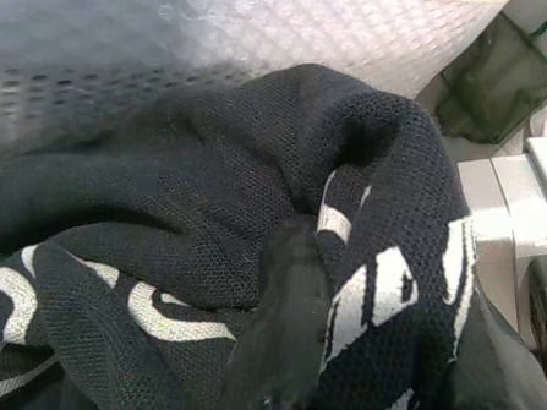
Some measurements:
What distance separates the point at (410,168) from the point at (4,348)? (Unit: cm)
9.9 centimeters
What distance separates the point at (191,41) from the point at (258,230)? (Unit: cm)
9.0 centimeters
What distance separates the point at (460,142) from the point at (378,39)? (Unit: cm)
24.5 centimeters
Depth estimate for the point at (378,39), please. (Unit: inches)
Its depth is about 9.0 inches.
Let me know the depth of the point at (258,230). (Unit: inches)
Looks like 4.1 inches.
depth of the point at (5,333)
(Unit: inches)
The point at (5,333) sits about 4.3 inches away.
